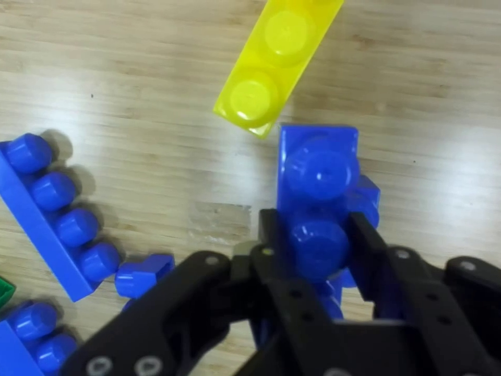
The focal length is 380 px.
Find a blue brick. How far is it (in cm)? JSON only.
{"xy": [140, 274], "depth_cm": 28.0}
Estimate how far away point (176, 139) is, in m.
0.283
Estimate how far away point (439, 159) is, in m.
0.266
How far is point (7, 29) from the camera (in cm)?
27.5
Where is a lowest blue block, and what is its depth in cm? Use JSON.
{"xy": [325, 191], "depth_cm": 14.7}
